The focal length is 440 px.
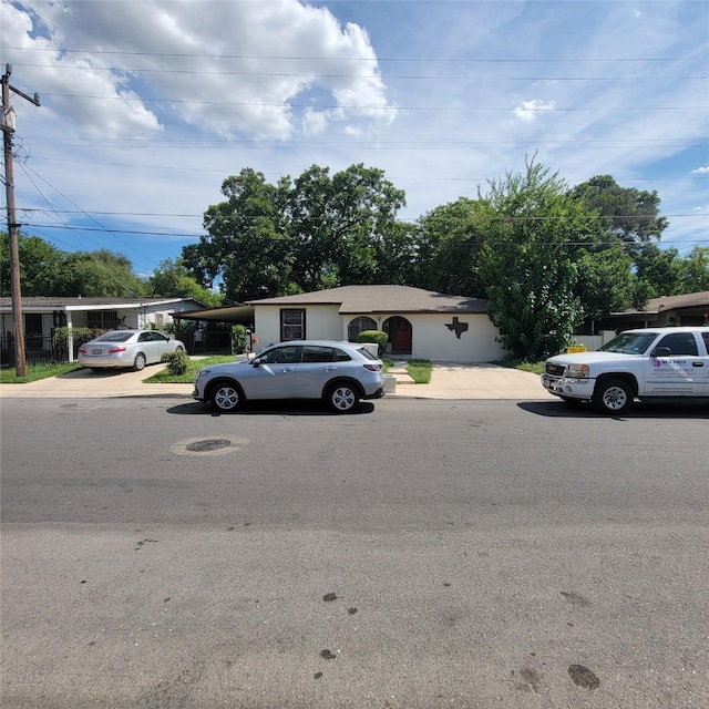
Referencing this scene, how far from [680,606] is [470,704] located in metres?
1.64

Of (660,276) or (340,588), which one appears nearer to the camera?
(340,588)

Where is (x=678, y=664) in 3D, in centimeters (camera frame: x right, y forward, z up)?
(167, 226, -159)

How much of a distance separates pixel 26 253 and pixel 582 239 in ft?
163

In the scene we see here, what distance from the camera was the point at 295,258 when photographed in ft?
118

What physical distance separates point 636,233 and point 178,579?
50082 mm

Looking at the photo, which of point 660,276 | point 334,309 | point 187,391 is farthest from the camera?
point 660,276

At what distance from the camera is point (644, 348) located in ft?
30.0

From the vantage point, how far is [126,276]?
52375 millimetres

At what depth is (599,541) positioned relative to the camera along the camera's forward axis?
3615mm

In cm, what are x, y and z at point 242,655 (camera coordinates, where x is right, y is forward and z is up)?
(-61, 238, -163)

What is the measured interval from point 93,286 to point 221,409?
43.5 metres

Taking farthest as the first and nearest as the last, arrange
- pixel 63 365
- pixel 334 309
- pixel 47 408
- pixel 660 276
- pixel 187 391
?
1. pixel 660 276
2. pixel 334 309
3. pixel 63 365
4. pixel 187 391
5. pixel 47 408

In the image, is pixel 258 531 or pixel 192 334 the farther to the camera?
pixel 192 334

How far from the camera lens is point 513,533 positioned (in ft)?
12.4

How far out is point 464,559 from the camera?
3.34m

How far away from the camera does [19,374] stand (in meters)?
15.3

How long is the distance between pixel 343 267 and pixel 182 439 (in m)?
30.8

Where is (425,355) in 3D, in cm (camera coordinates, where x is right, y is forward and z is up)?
(345, 2122, -3)

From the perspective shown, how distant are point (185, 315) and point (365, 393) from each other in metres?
16.7

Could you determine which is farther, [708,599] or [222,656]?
[708,599]

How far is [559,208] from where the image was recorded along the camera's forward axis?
1992cm

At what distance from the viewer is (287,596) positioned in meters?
2.89
